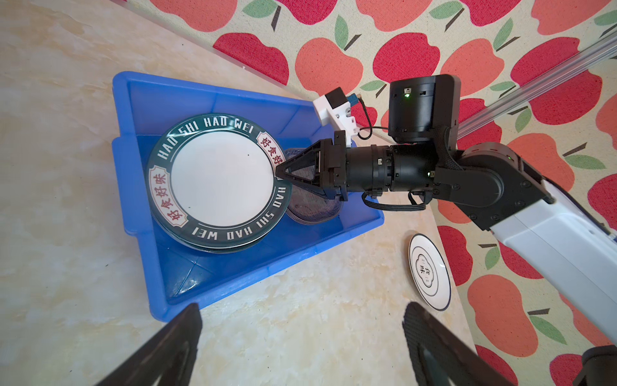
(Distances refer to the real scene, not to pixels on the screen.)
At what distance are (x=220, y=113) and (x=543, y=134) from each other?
845 millimetres

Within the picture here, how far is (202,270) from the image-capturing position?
0.941ft

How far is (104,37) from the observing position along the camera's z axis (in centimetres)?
33.1

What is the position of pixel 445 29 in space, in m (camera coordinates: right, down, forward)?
(0.327, -0.344, 0.497)

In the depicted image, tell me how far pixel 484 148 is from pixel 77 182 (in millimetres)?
452

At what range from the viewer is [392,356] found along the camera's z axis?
0.415m

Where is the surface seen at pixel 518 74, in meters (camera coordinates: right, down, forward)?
(0.608, -0.303, 0.609)

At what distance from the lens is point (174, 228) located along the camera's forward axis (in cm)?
25.0

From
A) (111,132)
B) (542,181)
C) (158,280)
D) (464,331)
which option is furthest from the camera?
(464,331)

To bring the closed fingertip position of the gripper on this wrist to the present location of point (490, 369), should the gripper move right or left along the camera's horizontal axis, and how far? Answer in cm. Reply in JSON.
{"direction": "right", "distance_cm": 5.2}

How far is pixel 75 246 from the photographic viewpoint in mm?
230

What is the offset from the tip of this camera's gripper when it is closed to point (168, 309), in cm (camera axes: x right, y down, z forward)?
(-11.2, 4.2, 8.4)

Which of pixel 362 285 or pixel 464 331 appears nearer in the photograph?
pixel 362 285

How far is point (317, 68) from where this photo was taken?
0.545 metres

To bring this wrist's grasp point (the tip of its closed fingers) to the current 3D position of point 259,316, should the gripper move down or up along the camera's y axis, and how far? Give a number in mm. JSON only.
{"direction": "down", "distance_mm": 119}

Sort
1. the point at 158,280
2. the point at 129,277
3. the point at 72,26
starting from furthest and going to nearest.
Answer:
the point at 72,26 → the point at 129,277 → the point at 158,280

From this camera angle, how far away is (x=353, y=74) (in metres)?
0.572

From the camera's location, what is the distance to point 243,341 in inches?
11.22

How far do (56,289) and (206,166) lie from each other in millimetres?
183

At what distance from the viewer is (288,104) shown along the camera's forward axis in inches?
14.50

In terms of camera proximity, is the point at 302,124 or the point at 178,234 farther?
the point at 302,124

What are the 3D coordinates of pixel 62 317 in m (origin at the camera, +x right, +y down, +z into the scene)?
(-0.232, 0.116, 0.207)

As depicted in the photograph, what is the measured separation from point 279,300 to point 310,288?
0.063 m

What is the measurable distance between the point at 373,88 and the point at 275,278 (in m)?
0.545

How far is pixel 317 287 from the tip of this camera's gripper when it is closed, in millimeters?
307

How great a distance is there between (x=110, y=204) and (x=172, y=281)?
0.378ft
